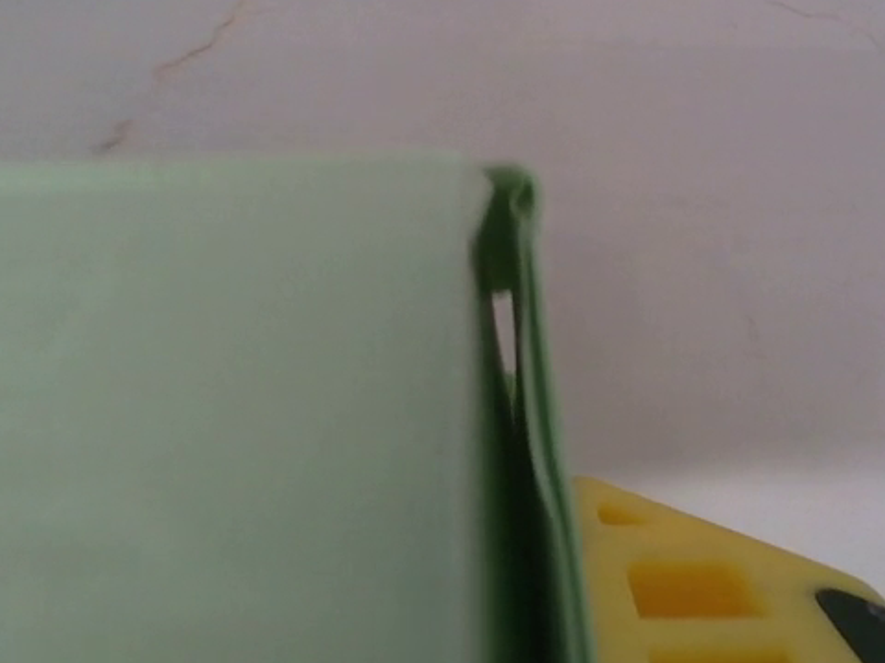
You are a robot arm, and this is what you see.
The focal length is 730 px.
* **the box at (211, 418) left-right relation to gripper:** left
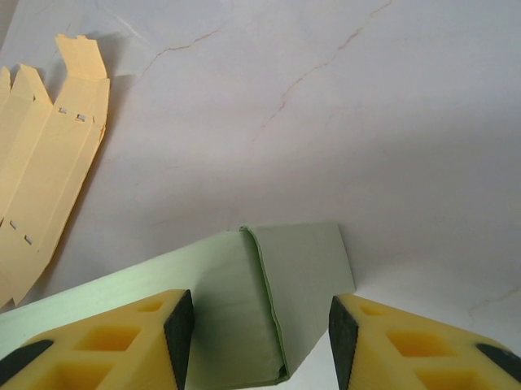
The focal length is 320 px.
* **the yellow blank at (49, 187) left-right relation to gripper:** left
